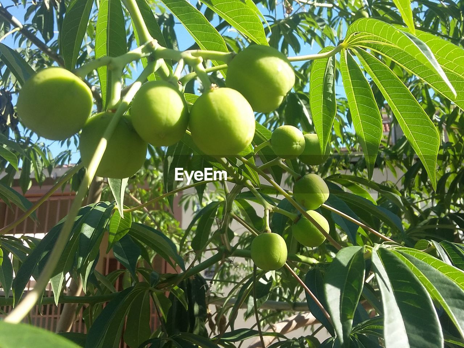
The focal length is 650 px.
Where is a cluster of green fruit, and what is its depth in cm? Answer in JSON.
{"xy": [160, 112], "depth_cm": 41.2}
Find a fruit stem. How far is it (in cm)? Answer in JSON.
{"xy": [75, 207], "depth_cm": 36.7}
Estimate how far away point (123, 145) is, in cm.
43.4
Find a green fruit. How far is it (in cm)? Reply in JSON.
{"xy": [54, 103], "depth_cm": 42.0}
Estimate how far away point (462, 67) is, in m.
0.496
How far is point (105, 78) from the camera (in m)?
0.576
